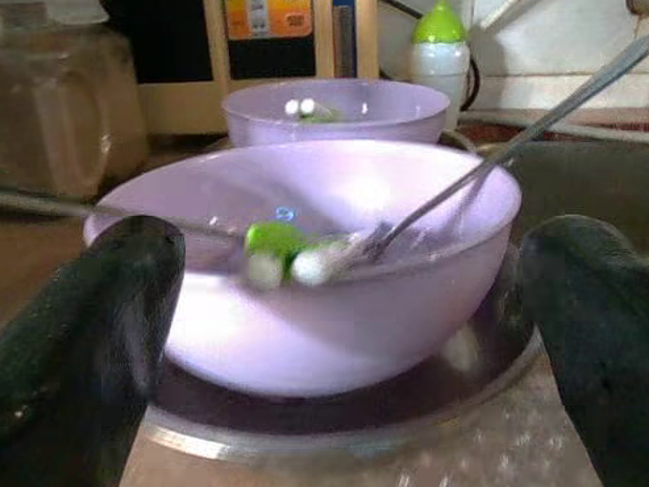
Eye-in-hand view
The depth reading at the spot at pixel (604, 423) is 7 cm.
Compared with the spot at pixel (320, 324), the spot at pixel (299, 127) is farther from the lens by 13 cm.
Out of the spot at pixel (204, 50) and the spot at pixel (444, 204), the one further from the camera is the spot at pixel (204, 50).
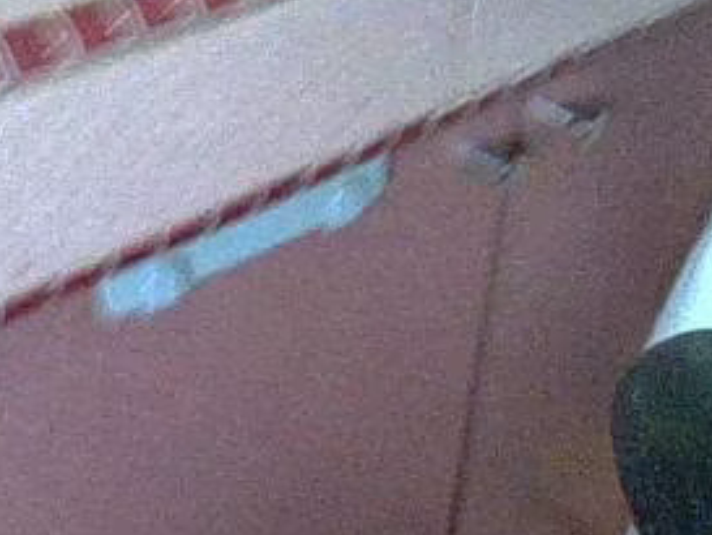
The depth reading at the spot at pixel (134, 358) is 42 cm.
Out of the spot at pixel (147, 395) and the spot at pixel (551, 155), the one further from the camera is the spot at pixel (551, 155).
